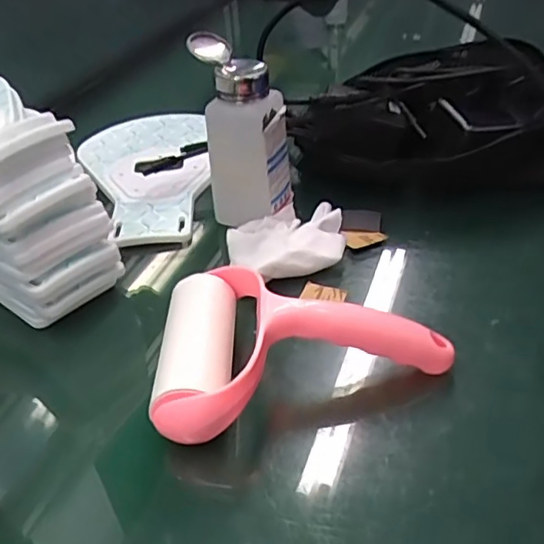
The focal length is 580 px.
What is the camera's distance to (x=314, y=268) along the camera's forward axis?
0.438 metres

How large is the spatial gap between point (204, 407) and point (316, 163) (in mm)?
324

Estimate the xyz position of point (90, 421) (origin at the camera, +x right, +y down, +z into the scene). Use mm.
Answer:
(-151, 124, 475)

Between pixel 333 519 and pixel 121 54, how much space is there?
4.759 feet

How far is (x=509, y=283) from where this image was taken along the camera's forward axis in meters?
0.429

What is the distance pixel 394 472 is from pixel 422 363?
0.075 m

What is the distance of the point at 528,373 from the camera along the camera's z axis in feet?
1.157

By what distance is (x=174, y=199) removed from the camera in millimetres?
536

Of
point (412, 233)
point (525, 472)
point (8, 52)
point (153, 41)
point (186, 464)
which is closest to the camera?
point (525, 472)

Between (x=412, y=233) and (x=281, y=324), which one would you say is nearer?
(x=281, y=324)

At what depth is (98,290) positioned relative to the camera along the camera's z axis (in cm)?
43.5

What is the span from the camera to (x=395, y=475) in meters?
0.300

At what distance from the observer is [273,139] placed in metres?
0.463

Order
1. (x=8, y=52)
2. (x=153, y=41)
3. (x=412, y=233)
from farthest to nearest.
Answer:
(x=8, y=52)
(x=153, y=41)
(x=412, y=233)

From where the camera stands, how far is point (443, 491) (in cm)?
29.3

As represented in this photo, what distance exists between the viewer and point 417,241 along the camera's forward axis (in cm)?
46.8

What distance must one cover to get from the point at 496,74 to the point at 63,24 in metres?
1.287

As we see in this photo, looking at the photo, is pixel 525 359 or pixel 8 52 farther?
pixel 8 52

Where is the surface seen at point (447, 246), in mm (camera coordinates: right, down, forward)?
(142, -20, 468)

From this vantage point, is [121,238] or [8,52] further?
[8,52]

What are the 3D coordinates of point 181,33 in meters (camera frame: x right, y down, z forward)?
(-0.205, -0.541, 1.358)

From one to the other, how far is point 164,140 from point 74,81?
1138mm

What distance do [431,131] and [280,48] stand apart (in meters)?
0.917
